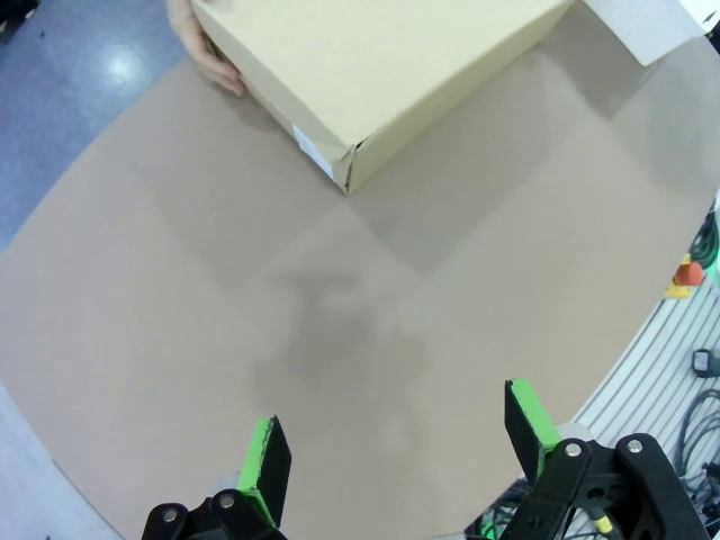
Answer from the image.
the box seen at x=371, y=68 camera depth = 28.0cm
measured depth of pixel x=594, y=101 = 43.0cm
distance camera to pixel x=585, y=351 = 41.2cm
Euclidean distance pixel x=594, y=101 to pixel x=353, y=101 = 35.2cm
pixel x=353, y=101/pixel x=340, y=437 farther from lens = Pixel x=340, y=437
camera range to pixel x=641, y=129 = 43.5cm
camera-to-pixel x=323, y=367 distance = 38.8cm
